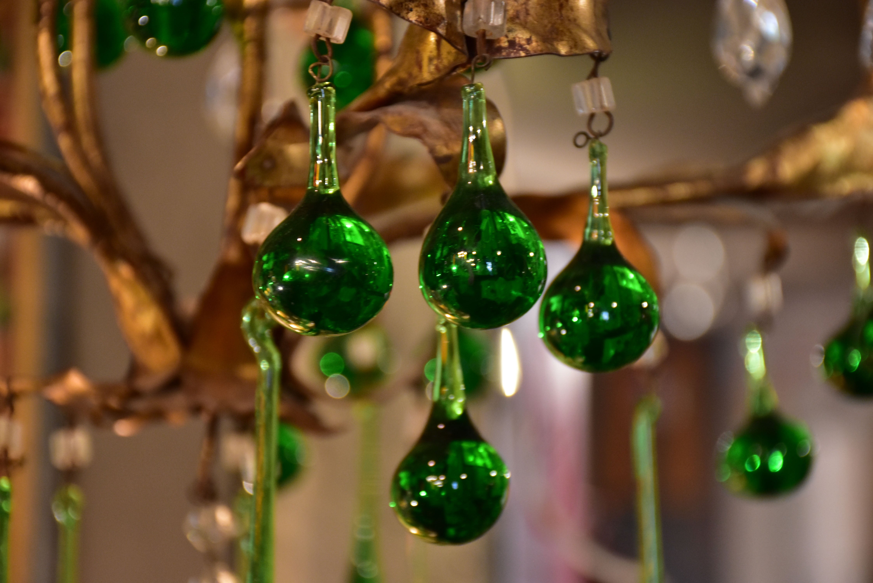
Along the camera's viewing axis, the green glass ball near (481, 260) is 29.3 cm out.
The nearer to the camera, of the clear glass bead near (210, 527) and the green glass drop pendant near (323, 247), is the green glass drop pendant.
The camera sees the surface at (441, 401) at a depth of 35.6 cm.
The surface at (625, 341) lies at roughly 32.7 cm from the camera.
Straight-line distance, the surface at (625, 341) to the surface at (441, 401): 5.3 cm.
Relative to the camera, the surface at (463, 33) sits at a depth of 30.7 cm.
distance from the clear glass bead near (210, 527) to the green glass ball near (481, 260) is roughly 20.1 cm
